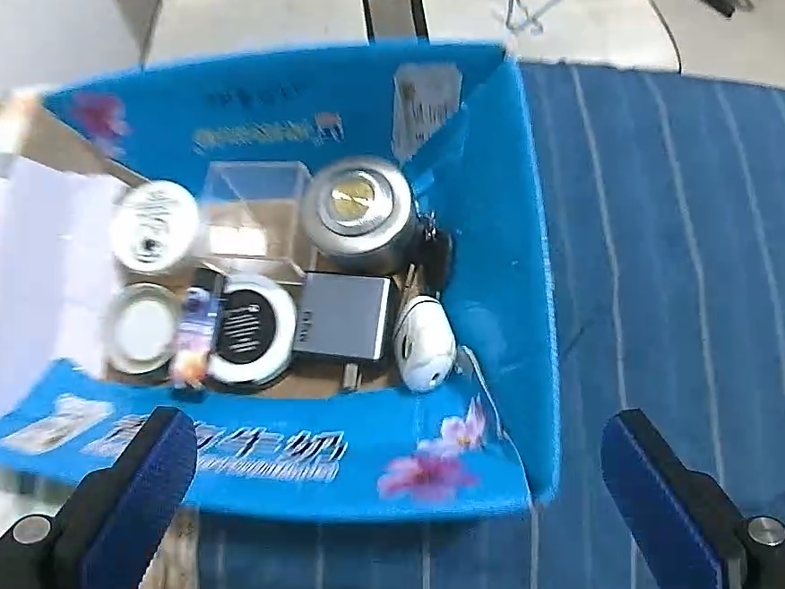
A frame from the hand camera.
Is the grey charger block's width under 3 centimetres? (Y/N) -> N
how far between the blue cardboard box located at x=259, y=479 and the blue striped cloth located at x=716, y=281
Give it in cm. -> About 33.3 centimetres
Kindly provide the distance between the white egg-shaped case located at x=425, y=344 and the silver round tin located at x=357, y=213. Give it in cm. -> About 8.7 centimetres
